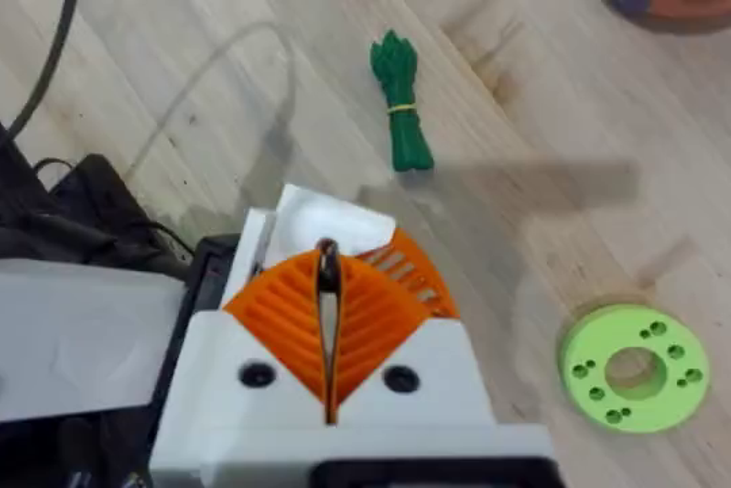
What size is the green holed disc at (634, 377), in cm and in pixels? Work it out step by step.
Actual size ≈ 9.1 cm
Opposite edges: (634, 305), (634, 431)
Apparent size = 431 − 305 = 126 px
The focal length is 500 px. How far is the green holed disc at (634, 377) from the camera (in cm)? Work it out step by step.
Distance from the camera = focal length × actual size / apparent size = 500 × 9.1 / 126 = 36.1 cm
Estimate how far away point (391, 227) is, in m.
0.21
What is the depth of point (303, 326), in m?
0.13
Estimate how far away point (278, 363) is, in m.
0.12
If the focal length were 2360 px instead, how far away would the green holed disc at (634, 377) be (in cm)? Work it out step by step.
Distance from the camera = focal length × actual size / apparent size = 2360 × 9.1 / 126 = 170.4 cm
